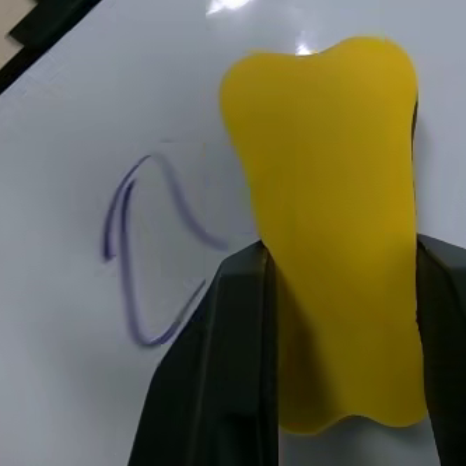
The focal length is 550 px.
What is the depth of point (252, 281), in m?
0.084
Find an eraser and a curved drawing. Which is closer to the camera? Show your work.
Eraser: at (330, 196), depth: about 9.1 cm
Curved drawing: at (126, 272), depth: about 12.6 cm
Compare the depths: 9.1 < 12.6
Closer: eraser
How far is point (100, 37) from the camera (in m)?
0.134
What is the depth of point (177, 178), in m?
0.127
